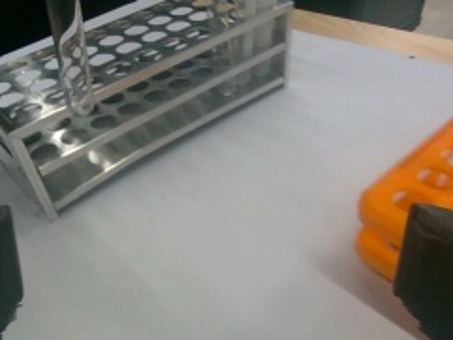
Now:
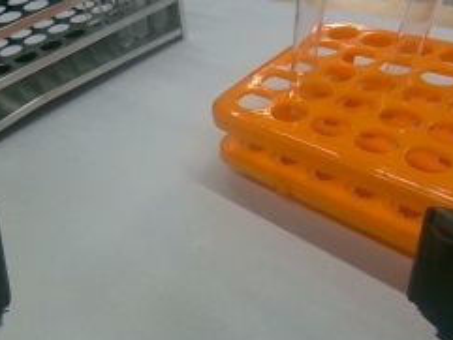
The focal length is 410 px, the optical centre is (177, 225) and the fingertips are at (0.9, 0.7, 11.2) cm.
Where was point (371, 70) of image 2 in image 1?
out of view
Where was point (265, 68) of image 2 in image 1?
[423, 157]
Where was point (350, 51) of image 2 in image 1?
out of view
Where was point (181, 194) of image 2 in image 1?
[304, 286]
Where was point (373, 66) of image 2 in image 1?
out of view
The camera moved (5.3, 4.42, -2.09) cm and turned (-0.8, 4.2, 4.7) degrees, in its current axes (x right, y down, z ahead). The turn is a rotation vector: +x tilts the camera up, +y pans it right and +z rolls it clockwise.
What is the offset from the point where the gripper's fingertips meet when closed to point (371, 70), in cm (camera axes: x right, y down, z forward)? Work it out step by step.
In image 1: out of view, so can't triangulate
Depth ≈ 22.0 cm
Right of the camera = (x - centre x) · depth / focal length = (371 - 177) · 22.0 / 410 = 10.4 cm
Down from the camera = (y - centre y) · depth / focal length = (70 - 225) · 22.0 / 410 = -8.3 cm
Offset = (right, down, depth) - fingertips = (10.4, -8.3, 22.0) - (0.9, 0.7, 11.2) = (9.5, -9.0, 10.8) cm
If I closed now, would that point be between the fingertips? no
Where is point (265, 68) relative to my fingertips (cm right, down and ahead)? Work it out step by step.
In image 1: (423, 157)
Lens distortion: small
With the camera's turn undone = (423, 157) rotated by (0.8, -4.2, -4.7) degrees = (378, 136)
Parallax in x = 378 - 265 = 113 px
Pixels from centre = 378 - 177 = 201 px
Depth = (focal length · move right - pixels from centre · move ahead) / parallax = (410 · 5.3 - 201 · (-2.09)) / 113 = (2173 - (-420.09)) / 113 = 2593.09 / 113 = 22.9 cm
Right of the camera = (x - centre x) · depth / focal length = (265 - 177) · 22.9 / 410 = 4.9 cm
Down from the camera = (y - centre y) · depth / focal length = (68 - 225) · 22.9 / 410 = -8.8 cm
Offset = (right, down, depth) - fingertips = (4.9, -8.8, 22.9) - (0.9, 0.7, 11.2) = (4.0, -9.5, 11.7) cm
If I closed now, would that point be between the fingertips? no
